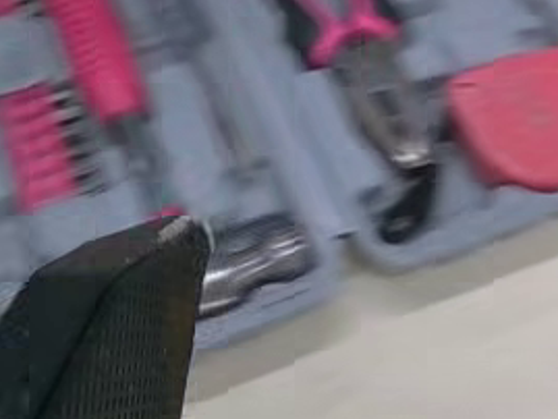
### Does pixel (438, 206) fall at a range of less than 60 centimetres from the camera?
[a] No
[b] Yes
b

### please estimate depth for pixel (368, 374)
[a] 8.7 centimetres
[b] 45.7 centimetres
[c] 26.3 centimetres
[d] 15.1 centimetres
c

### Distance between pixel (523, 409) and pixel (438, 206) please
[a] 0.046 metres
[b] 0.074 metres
b

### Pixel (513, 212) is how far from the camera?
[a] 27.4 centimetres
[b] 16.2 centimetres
a

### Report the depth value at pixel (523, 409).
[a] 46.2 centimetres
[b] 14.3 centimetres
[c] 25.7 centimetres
c

